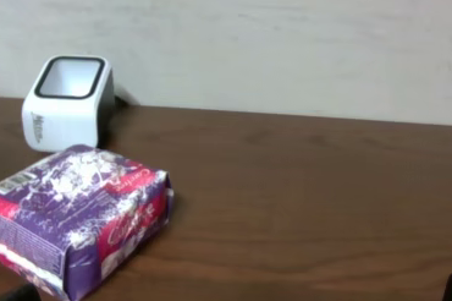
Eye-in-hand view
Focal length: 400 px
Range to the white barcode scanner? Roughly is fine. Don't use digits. Four hundred fifty-five millimetres
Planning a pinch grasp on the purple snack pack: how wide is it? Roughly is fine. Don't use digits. One hundred twenty-three millimetres
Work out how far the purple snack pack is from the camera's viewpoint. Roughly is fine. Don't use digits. Two hundred eighty-two millimetres
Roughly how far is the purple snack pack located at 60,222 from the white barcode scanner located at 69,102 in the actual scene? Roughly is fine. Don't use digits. Two hundred eighteen millimetres
